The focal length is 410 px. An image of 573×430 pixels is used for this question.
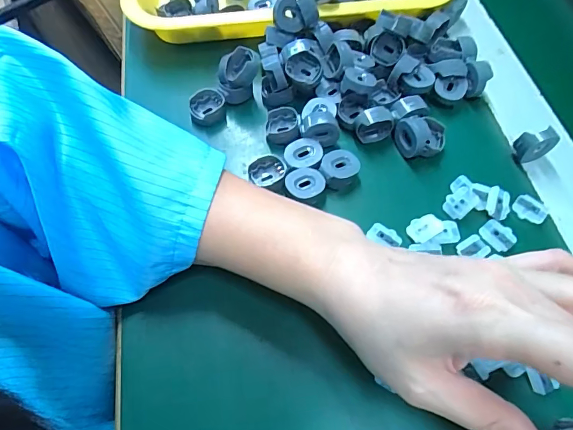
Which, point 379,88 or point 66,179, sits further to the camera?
point 379,88

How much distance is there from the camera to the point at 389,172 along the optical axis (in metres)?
0.320

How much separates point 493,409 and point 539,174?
20.8 centimetres

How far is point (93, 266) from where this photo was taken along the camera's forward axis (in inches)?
9.46

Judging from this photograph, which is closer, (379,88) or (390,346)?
(390,346)

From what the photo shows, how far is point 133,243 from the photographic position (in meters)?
0.230

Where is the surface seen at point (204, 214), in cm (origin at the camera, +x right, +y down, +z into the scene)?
(-4.4, 0.0, 22.1)

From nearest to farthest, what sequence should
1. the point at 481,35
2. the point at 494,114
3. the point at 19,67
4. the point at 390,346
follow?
the point at 390,346 < the point at 19,67 < the point at 494,114 < the point at 481,35

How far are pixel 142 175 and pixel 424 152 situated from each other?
0.668 ft

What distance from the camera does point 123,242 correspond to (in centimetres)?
23.3

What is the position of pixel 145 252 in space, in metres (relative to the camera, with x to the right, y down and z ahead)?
(-0.077, 0.021, 0.229)

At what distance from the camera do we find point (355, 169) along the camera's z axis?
29.6 centimetres

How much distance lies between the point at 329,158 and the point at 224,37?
6.53 inches

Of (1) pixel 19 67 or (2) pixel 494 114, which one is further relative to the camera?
(2) pixel 494 114

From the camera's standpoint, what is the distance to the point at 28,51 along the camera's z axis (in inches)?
8.82

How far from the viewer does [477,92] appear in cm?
33.6

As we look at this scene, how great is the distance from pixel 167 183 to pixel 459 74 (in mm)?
252

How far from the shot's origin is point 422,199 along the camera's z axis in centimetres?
31.2

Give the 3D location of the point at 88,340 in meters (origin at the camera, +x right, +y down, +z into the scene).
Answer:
(-0.109, 0.069, 0.229)

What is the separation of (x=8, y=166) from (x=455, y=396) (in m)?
0.227

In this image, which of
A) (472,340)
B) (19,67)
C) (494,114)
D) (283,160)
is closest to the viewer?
(472,340)

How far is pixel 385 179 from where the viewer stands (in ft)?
1.047

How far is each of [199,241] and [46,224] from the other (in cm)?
7.8
